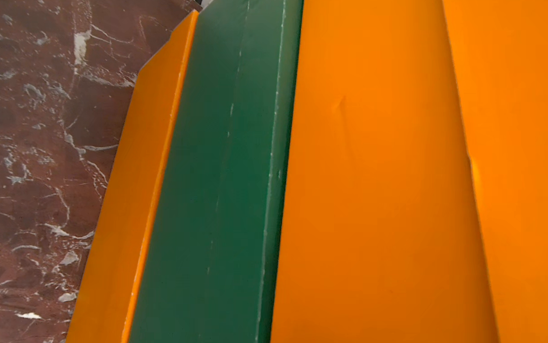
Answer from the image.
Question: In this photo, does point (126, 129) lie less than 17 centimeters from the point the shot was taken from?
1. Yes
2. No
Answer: 2.

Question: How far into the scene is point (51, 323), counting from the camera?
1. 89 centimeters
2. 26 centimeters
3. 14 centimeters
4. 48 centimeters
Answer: 2.

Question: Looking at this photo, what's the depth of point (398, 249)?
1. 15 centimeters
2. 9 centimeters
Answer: 2.

